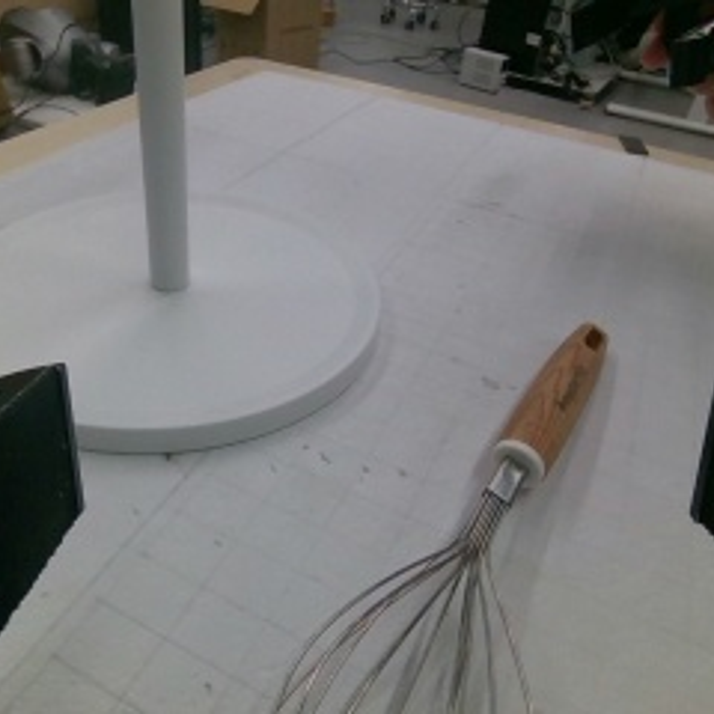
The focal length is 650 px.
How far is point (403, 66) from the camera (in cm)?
308.3
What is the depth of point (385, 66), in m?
3.06
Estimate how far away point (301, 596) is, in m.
0.20
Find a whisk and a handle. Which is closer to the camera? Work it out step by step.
Whisk: pixel (420, 661), depth ~ 18.8 cm
Handle: pixel (542, 420), depth ~ 24.3 cm
Depths: 18.8 < 24.3
Answer: whisk
